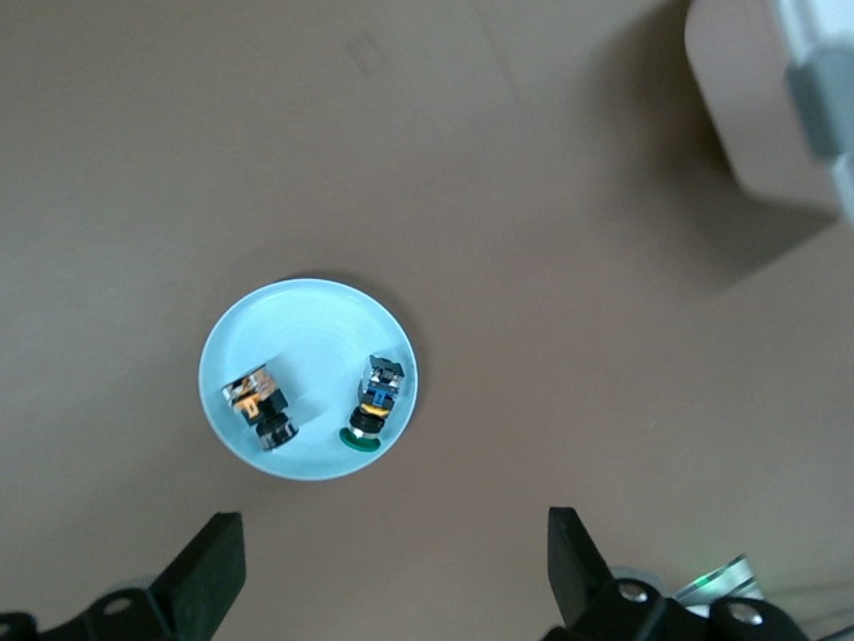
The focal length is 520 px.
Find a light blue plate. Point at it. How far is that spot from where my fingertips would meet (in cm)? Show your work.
Where the fingertips would meet: pixel (398, 521), depth ≈ 16.4 cm
Light blue plate: pixel (315, 330), depth ≈ 45.5 cm
Ahead = object depth − fingertip depth = 45.5 − 16.4 = 29.1 cm
Right of the fingertips ≈ -9.1 cm
Down from the fingertips ≈ -5.8 cm
Distance = √(ahead² + right² + down²) = √(29.1² + (-9.1)² + (-5.8)²) = 31.0 cm
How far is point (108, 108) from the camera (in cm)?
39.5
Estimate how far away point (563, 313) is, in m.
0.48
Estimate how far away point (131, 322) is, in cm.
43.6
